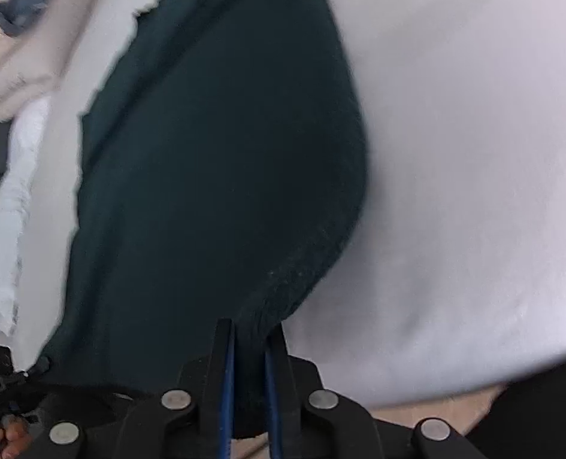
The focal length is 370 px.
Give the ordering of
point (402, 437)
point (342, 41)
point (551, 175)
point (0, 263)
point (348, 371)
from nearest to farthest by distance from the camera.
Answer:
point (402, 437)
point (551, 175)
point (348, 371)
point (342, 41)
point (0, 263)

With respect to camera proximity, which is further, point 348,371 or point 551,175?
point 348,371

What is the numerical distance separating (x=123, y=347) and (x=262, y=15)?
0.311 metres

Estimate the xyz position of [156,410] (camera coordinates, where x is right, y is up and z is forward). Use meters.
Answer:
(-0.028, -0.042, 0.074)

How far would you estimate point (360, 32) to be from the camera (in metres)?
0.183

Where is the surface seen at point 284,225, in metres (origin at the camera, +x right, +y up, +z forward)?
(0.001, 0.002, 0.204)

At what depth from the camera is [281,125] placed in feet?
0.721

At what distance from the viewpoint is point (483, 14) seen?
0.420 feet

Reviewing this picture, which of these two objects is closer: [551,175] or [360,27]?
[551,175]

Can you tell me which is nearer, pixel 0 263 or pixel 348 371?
pixel 348 371

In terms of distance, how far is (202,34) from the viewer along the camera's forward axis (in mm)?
311

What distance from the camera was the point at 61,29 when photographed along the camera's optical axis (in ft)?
3.667

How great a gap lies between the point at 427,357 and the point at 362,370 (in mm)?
31

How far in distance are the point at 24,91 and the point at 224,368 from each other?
163.2 cm

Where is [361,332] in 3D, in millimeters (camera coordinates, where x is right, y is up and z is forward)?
(35, -45, 155)

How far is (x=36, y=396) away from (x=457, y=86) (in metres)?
0.377

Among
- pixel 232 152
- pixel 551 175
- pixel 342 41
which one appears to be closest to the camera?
pixel 551 175

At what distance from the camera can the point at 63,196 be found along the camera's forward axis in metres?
0.661

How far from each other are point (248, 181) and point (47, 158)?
95.1 cm

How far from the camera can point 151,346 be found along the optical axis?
0.924ft

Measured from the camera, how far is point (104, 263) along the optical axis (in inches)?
14.42

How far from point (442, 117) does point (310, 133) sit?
78mm

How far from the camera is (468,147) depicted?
0.432 feet
